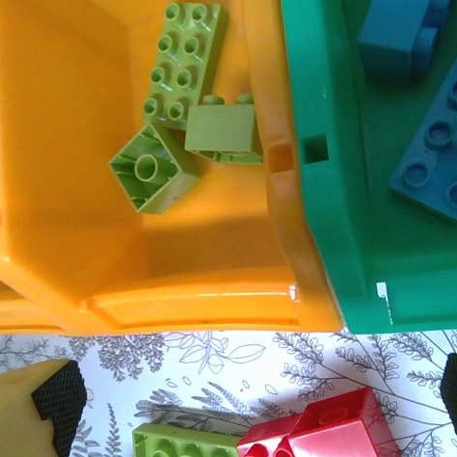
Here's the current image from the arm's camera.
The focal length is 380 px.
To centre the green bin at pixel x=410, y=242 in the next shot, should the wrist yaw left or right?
right

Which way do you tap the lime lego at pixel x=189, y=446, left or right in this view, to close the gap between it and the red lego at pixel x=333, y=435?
right

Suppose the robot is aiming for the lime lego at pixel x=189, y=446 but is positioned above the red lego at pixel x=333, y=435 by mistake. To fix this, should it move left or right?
left

